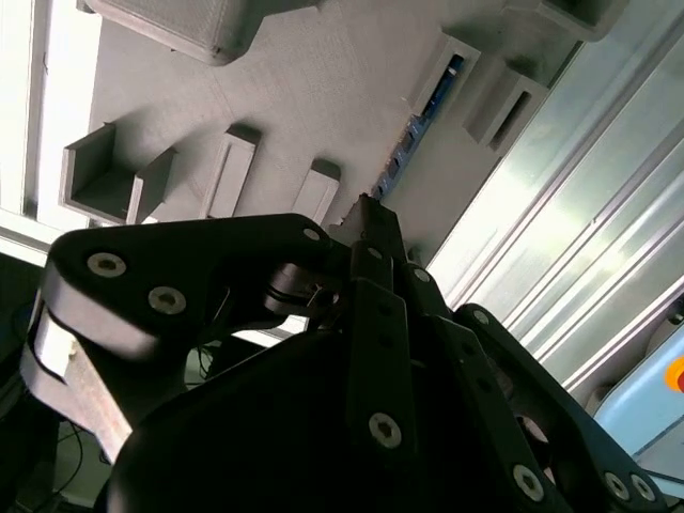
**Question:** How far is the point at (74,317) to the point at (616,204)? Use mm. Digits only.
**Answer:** 271

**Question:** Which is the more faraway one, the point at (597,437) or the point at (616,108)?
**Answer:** point at (616,108)

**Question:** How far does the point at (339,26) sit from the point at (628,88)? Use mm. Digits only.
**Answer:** 148

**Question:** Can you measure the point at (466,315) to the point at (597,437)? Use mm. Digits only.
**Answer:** 42

